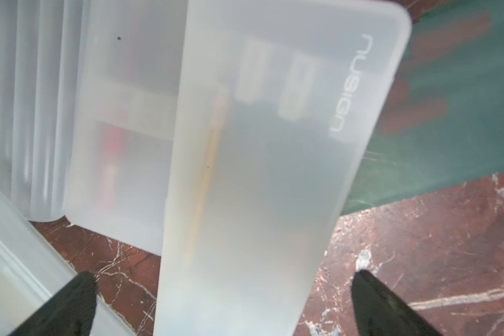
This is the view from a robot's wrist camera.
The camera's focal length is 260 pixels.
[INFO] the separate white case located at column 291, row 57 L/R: Right
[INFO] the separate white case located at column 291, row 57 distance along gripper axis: 2.5 cm
